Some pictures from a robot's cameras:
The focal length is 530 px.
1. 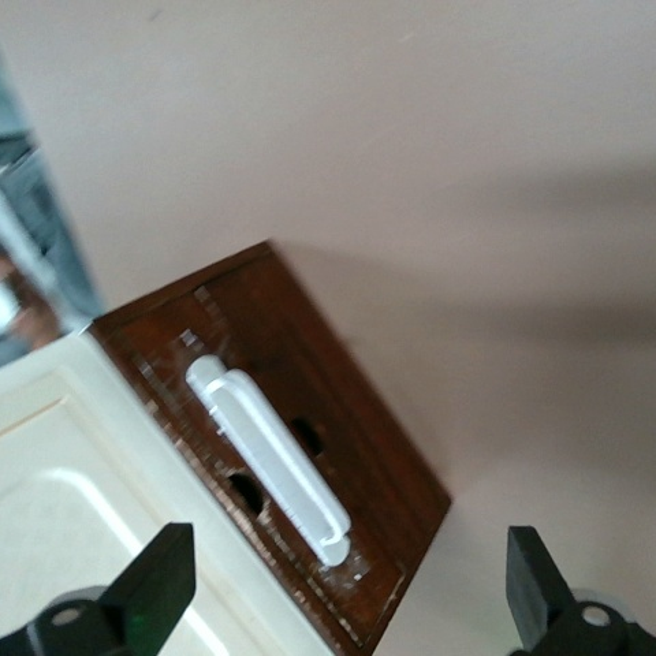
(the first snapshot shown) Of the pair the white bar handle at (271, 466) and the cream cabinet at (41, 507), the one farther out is the white bar handle.
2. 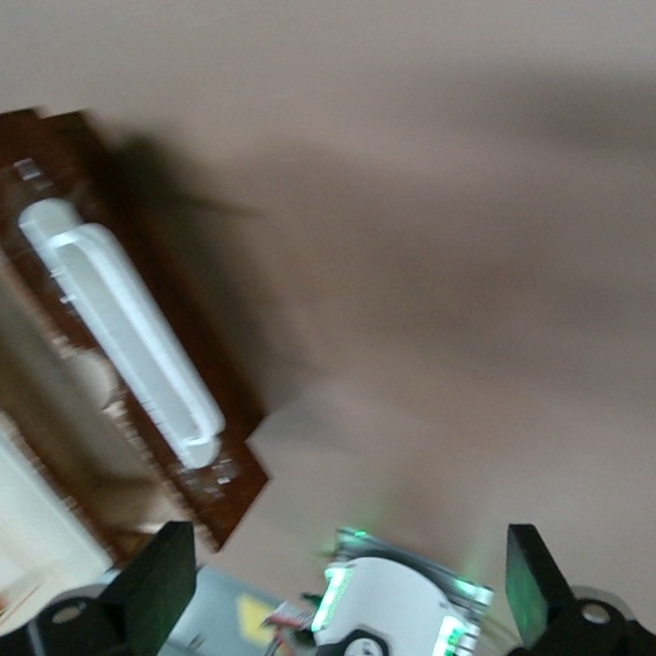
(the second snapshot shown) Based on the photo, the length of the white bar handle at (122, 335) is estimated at 22 centimetres.
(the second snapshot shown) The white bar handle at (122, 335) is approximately 4 centimetres in width.
